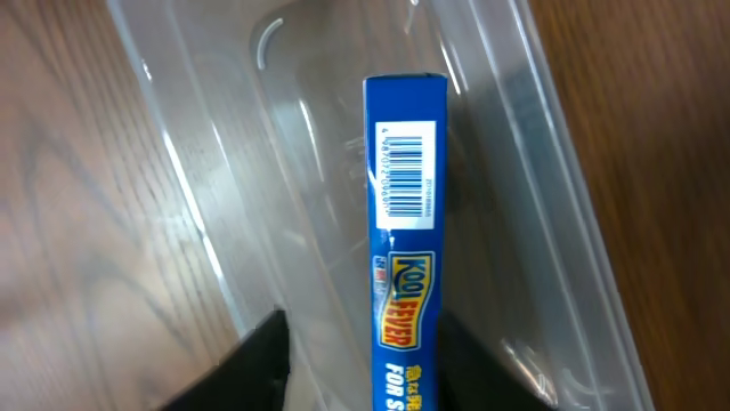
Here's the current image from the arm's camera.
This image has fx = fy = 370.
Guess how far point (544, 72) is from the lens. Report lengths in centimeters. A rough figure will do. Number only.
21
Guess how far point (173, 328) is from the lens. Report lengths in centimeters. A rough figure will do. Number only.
26
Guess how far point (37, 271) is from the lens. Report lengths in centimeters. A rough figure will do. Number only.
27
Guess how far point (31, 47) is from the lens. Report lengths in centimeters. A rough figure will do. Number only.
24
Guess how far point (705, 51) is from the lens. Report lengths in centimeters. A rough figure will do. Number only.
20
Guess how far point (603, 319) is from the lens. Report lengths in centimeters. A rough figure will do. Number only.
22
